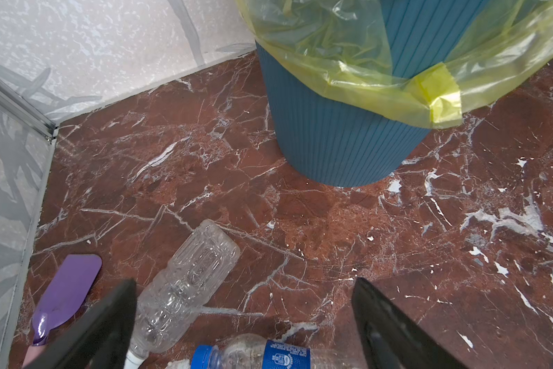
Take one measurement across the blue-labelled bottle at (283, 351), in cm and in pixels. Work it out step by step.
Actual span ≈ 14.3 cm
Edges: (195, 351), (335, 351)
Apparent span = 335 - 195 = 140 px
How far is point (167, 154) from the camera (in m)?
0.41
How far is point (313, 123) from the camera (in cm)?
23.0
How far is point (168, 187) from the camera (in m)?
0.38
